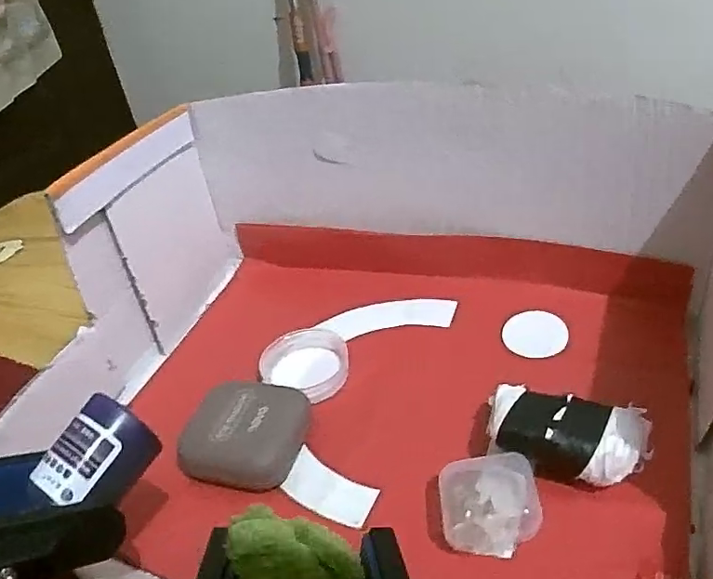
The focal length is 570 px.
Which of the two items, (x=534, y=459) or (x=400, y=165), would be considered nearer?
(x=534, y=459)

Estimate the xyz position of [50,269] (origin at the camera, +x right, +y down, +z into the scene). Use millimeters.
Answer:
(-250, -26, 428)

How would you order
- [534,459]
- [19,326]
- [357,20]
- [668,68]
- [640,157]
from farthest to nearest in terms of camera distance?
[357,20], [668,68], [19,326], [640,157], [534,459]

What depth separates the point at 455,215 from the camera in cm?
29.1

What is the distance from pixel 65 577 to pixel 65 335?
0.203 m

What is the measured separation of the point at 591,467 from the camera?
0.604 ft

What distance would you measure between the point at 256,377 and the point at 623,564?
7.18 inches

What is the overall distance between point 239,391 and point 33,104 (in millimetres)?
1351

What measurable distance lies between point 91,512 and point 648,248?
0.257 m

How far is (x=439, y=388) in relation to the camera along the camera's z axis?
24.9cm

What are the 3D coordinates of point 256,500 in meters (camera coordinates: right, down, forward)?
(-0.038, 0.081, 0.207)

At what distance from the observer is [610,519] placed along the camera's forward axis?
178 millimetres

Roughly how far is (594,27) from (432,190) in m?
1.007

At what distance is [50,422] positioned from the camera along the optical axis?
0.226m

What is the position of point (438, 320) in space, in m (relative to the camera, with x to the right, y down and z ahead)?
(0.041, 0.015, 0.286)

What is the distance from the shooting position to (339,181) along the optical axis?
0.304 metres

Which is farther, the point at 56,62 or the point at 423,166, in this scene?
the point at 56,62

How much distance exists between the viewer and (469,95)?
0.838 feet

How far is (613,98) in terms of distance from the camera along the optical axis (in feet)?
0.741

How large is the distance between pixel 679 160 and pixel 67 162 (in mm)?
1478

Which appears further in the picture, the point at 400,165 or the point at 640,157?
the point at 400,165

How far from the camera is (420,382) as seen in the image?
254 mm

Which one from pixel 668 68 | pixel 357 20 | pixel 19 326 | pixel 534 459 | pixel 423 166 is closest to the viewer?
pixel 534 459
